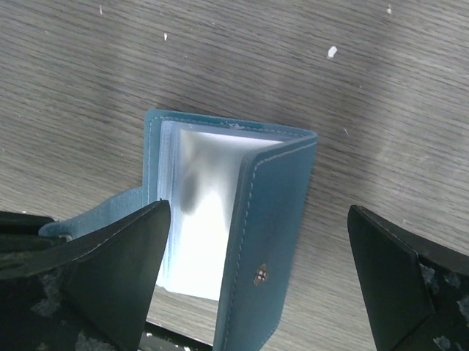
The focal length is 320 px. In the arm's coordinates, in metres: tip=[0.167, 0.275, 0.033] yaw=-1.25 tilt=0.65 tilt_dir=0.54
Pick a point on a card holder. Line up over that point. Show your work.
Card holder: pixel (229, 166)
Spot straight below the gripper: (255, 212)
Error right in the picture ≈ -0.014 m
Error up in the picture ≈ 0.021 m
Picture right, in the arm's axes = (cos(yaw), sin(yaw)) = (cos(-1.25), sin(-1.25)) = (0.315, -0.949)
Picture up, in the arm's axes = (-sin(yaw), cos(yaw)) = (0.949, 0.315)
Move = error right × picture right + error up × picture up = -0.014 × (0.315, -0.949) + 0.021 × (0.949, 0.315) = (0.016, 0.020) m
Goal = tip + move = (0.167, 0.275) + (0.016, 0.020) = (0.183, 0.295) m
Distance to move = √(0.016² + 0.020²) = 0.026 m
Lined up already (within 0.02 m)? 0.026 ≥ 0.02, so no
